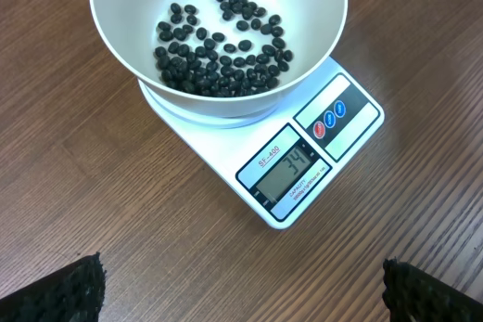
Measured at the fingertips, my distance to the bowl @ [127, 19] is 205 mm.
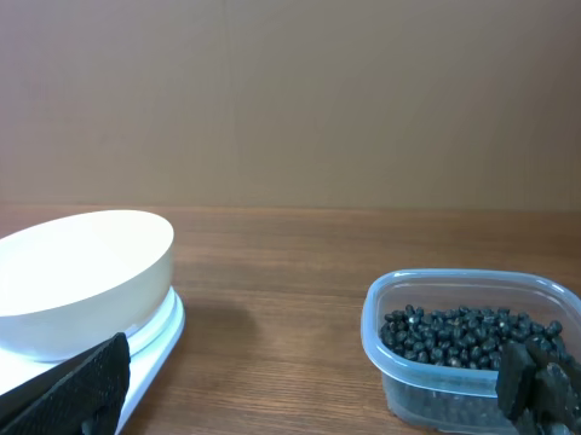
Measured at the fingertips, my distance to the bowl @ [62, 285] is 381 mm.
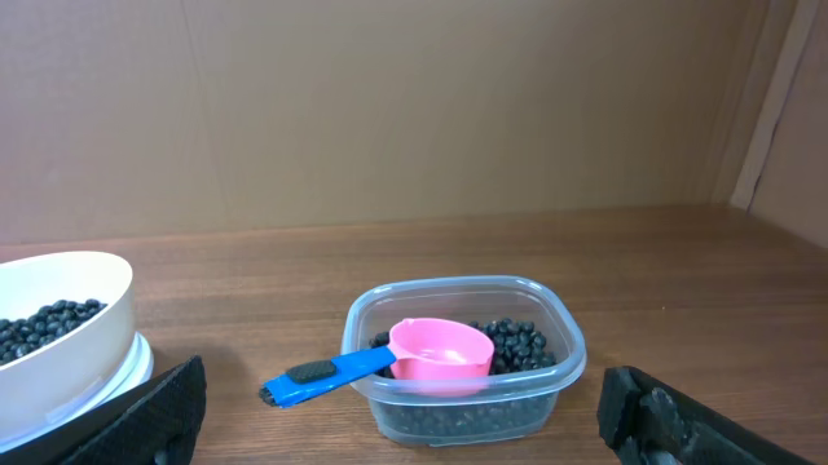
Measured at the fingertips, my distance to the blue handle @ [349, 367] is 159 mm.
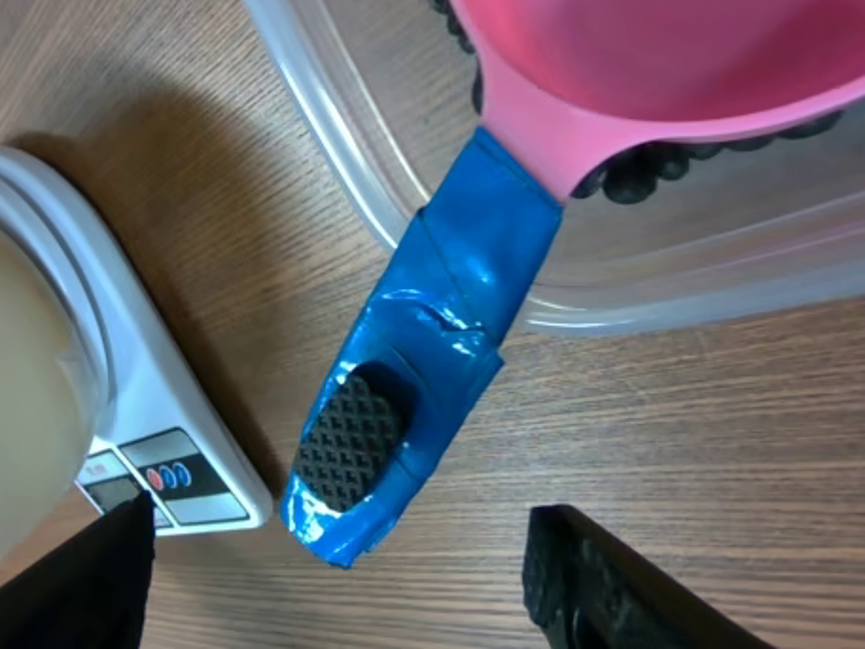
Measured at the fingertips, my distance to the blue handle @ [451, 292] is 40 mm.
